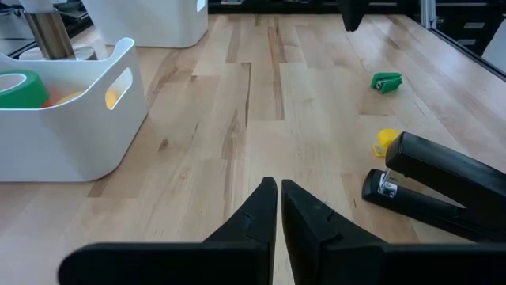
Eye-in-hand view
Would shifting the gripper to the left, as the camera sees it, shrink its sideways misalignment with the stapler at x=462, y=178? No.
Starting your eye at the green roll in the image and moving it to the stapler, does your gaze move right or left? Right.
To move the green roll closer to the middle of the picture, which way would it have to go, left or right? Right.
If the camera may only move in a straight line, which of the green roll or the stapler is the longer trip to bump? The green roll.
